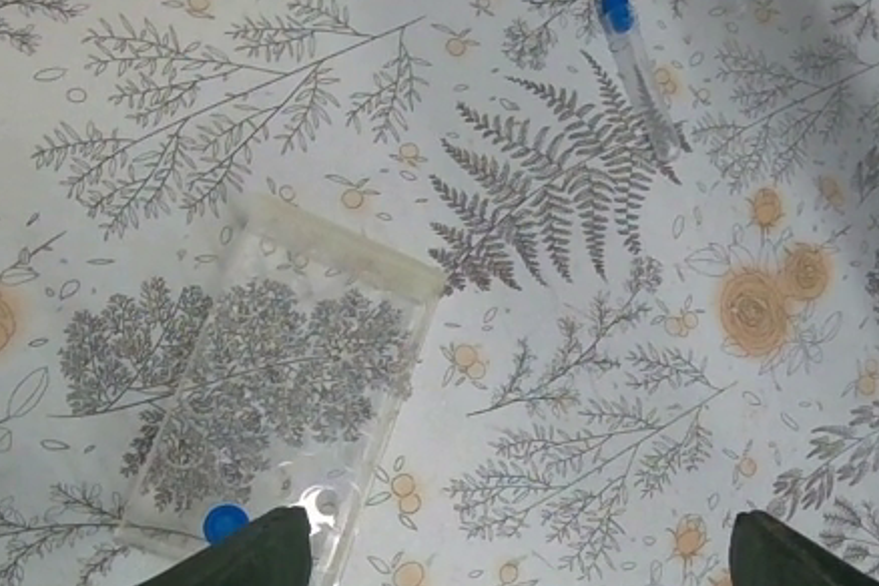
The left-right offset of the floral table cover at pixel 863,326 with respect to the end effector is 17.7 cm right.
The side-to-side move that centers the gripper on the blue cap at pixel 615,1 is 4.0 cm right.
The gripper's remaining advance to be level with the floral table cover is 25.0 cm.
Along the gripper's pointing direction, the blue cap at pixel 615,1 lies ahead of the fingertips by 33.4 cm.
